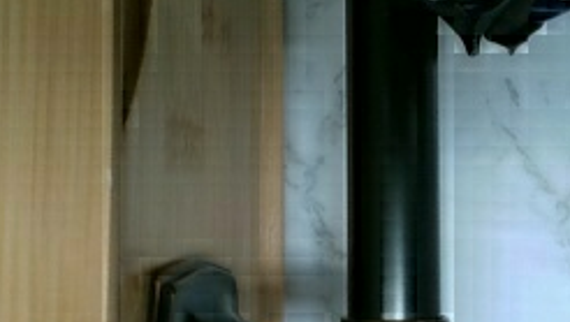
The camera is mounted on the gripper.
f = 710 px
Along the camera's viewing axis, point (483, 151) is 9.0 in out.
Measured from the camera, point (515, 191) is 8.8 in away.
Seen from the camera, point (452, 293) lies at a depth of 8.9 in.
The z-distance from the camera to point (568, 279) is 8.6 in.
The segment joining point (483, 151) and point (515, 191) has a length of 0.6 in.
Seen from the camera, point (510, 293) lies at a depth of 8.7 in.
